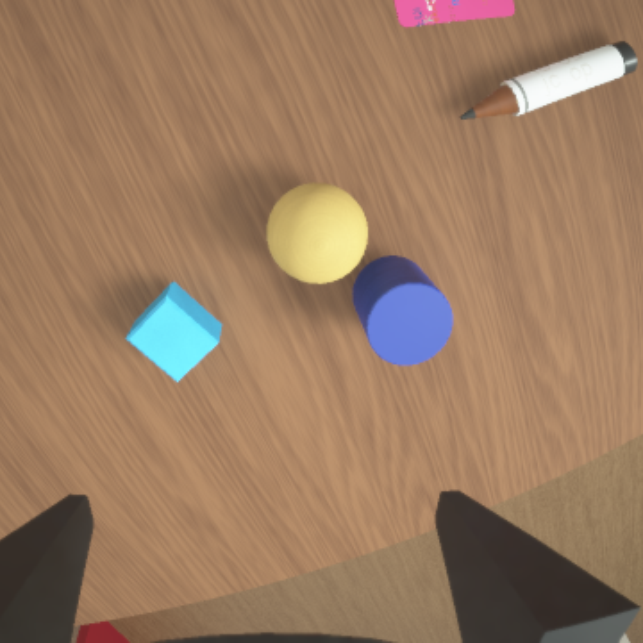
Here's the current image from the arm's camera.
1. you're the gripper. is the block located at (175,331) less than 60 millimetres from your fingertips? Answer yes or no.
No.
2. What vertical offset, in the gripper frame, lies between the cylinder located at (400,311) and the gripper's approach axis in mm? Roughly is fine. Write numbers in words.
Twenty-one millimetres up.
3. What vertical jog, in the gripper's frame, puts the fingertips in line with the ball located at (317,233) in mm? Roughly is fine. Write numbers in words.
Fifty-two millimetres up.
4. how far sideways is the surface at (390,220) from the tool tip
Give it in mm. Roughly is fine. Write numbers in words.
Fifty-six millimetres right.
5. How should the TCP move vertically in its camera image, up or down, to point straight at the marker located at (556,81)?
Up.
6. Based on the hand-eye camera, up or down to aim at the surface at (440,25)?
Up.
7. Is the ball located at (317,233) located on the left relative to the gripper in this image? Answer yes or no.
No.
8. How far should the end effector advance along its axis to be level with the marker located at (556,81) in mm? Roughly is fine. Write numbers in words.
One hundred seven millimetres.
